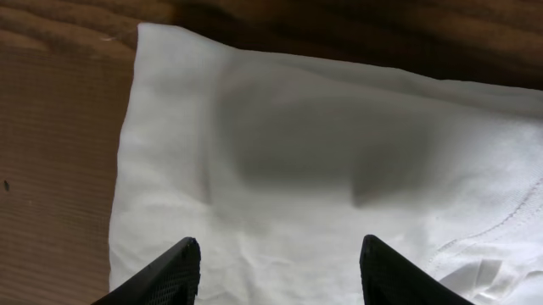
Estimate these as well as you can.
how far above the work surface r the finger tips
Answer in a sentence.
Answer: The tips are 6 centimetres up.
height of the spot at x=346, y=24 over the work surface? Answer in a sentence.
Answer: Its height is 0 centimetres.
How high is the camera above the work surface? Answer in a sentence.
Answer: It's 15 centimetres up.
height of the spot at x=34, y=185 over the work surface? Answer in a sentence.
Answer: Its height is 0 centimetres.
